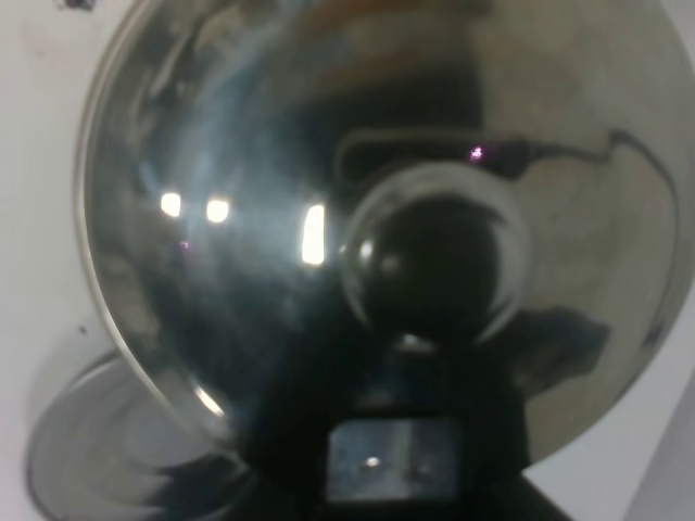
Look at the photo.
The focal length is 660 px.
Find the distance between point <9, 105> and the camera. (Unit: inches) The depth is 7 in.
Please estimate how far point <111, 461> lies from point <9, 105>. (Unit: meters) Around 0.12 m, point to point.
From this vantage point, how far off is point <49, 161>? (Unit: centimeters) Maybe 18 cm.
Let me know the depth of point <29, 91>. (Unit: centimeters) It's roughly 17 cm from the lens.
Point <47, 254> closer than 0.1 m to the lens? No
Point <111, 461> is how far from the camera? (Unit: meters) Somewhere near 0.22 m.
